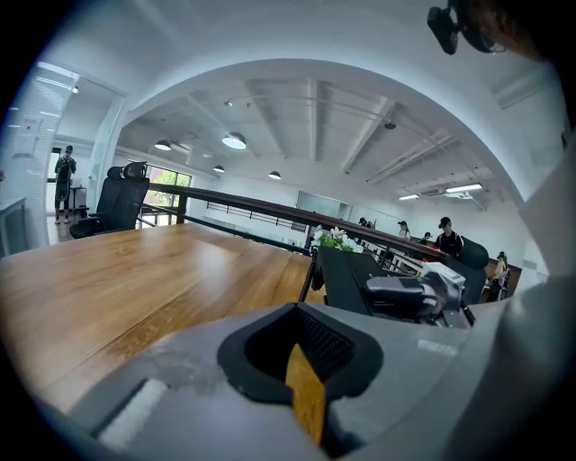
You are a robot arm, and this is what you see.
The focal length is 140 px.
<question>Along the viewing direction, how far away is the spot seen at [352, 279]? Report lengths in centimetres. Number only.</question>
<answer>20</answer>
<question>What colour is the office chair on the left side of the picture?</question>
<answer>Black</answer>
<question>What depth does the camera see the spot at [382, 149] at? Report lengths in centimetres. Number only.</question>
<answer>311</answer>
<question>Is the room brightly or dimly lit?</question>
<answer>Brightly lit</answer>
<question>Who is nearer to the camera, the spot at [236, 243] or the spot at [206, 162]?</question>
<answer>spot at [236, 243]</answer>
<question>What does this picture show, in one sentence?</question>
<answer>A wide-angle view from a gripper shows a wooden table in a white-walled room with an arched opening, ceiling lights, an office chair and several people in the background.</answer>
